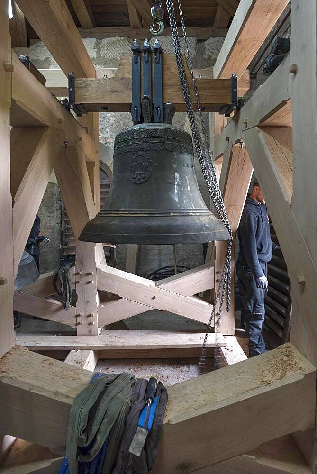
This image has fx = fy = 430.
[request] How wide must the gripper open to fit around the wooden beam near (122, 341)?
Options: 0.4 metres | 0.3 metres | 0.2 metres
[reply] 0.2 metres
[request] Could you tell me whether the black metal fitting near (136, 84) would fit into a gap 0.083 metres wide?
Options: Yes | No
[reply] Yes
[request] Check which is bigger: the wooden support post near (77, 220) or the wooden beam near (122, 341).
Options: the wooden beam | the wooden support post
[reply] the wooden beam
